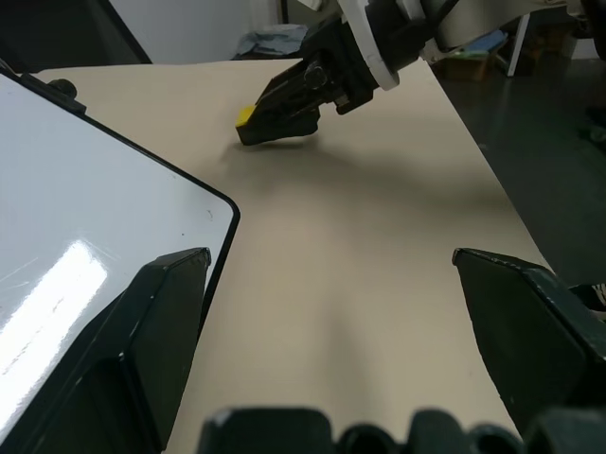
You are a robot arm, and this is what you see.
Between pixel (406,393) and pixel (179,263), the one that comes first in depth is pixel (179,263).
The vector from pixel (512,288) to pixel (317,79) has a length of 20.6 cm.
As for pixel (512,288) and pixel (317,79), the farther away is pixel (317,79).
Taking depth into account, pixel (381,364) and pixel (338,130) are 22.1 cm apart.
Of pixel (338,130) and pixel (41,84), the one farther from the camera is pixel (338,130).
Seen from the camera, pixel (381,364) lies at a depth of 16.2 cm.
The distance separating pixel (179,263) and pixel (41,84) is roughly 19.1 cm.
